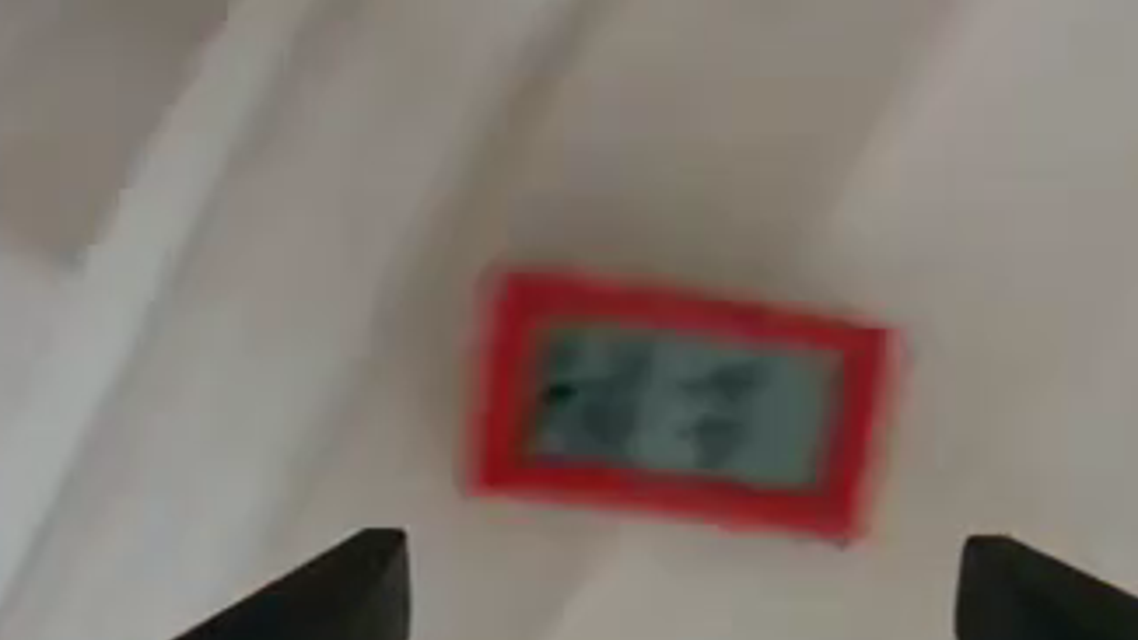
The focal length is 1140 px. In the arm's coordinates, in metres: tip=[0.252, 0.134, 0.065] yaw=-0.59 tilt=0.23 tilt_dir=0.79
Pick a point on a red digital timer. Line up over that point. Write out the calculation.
Red digital timer: at (677, 403)
Going straight down, the gripper lands at: (625, 456)
Offset right in the picture ~ 0.008 m
Offset up in the picture ~ 0.008 m
Picture right, in the arm's axes = (cos(yaw), sin(yaw)) = (cos(-0.59), sin(-0.59)) = (0.831, -0.556)
Picture up, in the arm's axes = (-sin(yaw), cos(yaw)) = (0.556, 0.831)
Move = offset right * picture right + offset up * picture up = 0.008 * (0.831, -0.556) + 0.008 * (0.556, 0.831) = (0.011, 0.002) m
Goal = tip + move = (0.252, 0.134) + (0.011, 0.002) = (0.263, 0.136) m
Length of the move = sqrt(0.011**2 + 0.002**2) = 0.011 m
Lined up before the move (within 0.02 m)? 0.011 < 0.02, so yes
